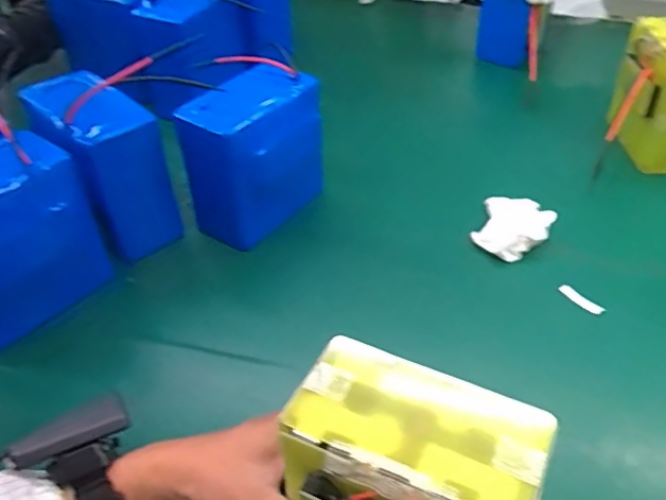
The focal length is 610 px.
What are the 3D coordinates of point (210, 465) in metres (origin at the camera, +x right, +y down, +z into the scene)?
(-0.080, 0.141, 0.405)

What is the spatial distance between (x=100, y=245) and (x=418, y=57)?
80.0 centimetres

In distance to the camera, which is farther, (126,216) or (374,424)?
(126,216)

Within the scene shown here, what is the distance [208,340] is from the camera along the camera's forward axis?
620 mm

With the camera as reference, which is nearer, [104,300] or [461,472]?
[461,472]

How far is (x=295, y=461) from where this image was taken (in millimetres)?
400

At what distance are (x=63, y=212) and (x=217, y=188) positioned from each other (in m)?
0.148

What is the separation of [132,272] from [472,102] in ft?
2.233

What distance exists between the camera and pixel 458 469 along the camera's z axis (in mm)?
310

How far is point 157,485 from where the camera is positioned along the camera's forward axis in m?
0.402

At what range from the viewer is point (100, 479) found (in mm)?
400

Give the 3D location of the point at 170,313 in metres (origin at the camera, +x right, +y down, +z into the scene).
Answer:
(-0.162, 0.064, 0.623)

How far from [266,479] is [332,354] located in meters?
0.100

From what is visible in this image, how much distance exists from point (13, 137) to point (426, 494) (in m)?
0.473

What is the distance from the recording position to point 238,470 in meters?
0.402

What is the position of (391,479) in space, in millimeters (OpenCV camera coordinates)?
(30, 118, 309)

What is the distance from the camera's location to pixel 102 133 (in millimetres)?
561

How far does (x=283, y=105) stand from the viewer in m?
0.608

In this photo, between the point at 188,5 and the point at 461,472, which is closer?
the point at 461,472

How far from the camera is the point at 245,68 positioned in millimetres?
655

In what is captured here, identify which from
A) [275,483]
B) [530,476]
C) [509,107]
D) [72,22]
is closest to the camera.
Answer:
[530,476]

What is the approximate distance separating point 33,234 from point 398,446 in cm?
38.3

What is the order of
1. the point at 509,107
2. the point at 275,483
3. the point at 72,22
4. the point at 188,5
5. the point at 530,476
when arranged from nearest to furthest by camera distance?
the point at 530,476
the point at 275,483
the point at 188,5
the point at 72,22
the point at 509,107
